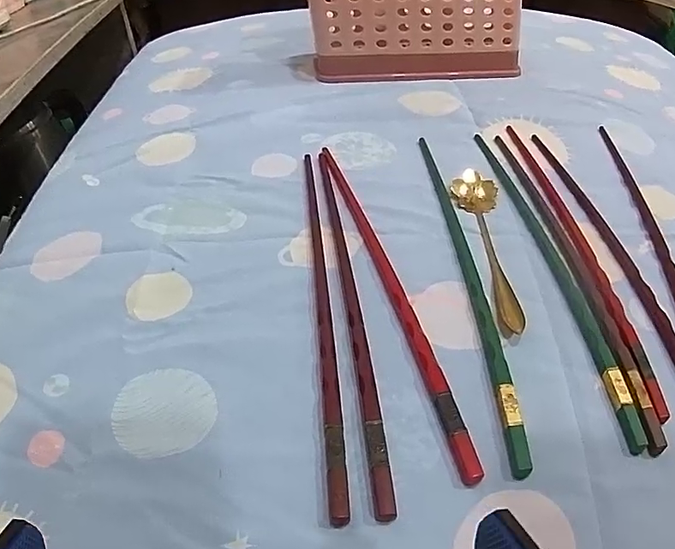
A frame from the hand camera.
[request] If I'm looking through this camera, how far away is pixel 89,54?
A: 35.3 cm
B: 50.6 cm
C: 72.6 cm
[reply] C
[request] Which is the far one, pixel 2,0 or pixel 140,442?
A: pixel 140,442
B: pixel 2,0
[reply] B
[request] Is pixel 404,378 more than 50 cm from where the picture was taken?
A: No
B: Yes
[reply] A
